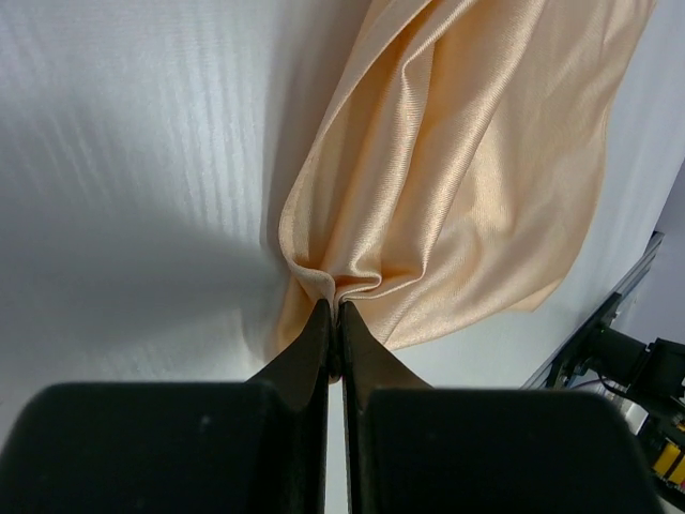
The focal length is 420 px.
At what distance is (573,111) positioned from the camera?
0.249 meters

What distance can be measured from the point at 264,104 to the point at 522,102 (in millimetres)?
145

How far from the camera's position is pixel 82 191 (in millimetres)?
93

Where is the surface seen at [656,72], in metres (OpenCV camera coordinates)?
(0.259, -0.155, 0.344)

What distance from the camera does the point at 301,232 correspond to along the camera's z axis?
140mm

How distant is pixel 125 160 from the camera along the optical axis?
97mm

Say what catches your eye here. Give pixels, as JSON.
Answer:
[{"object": "cloth", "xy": [471, 161]}]

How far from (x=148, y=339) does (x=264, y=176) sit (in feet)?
0.189

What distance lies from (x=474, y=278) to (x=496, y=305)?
41 mm

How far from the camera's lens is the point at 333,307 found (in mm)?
143

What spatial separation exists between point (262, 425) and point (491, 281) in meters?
0.229

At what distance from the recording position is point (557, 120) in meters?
0.239

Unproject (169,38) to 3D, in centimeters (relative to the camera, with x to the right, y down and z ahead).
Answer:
(-3.9, -5.0, 9.3)

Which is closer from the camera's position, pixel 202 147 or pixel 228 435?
pixel 228 435

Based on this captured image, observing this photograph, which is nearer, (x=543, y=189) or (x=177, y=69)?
(x=177, y=69)

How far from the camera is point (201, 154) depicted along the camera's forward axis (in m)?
0.109

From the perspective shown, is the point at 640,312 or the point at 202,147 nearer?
the point at 202,147

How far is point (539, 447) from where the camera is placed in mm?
31
